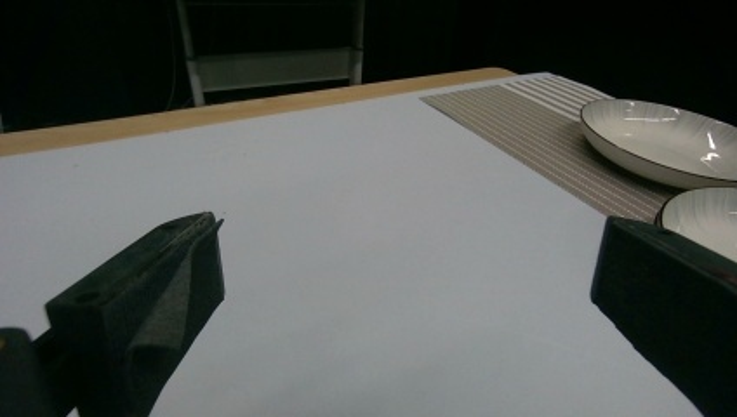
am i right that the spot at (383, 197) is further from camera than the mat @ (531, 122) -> no
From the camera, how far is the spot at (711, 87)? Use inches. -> 28.7 inches
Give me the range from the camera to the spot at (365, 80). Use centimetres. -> 185.3 centimetres
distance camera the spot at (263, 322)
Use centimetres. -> 21.0 centimetres
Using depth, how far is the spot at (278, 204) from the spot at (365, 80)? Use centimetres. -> 167.8 centimetres
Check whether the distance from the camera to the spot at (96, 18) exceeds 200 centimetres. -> no
